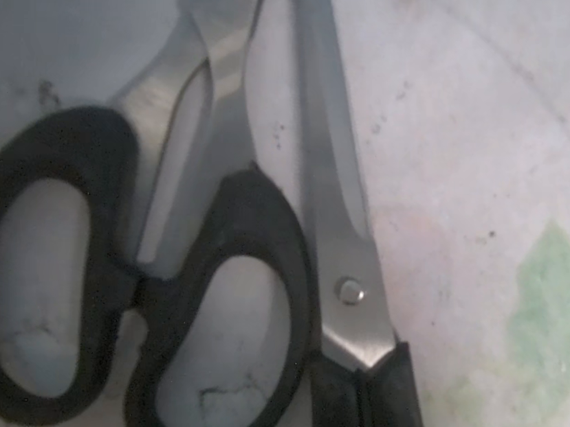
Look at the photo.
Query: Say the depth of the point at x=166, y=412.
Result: 9.0 cm
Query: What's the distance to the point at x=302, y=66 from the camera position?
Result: 8.5 cm
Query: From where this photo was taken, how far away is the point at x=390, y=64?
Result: 8.3 cm
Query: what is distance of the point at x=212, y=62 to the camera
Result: 8.8 cm
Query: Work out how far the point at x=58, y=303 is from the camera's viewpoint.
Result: 9.3 cm
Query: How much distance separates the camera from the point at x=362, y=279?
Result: 8.4 cm
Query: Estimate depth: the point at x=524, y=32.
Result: 7.9 cm
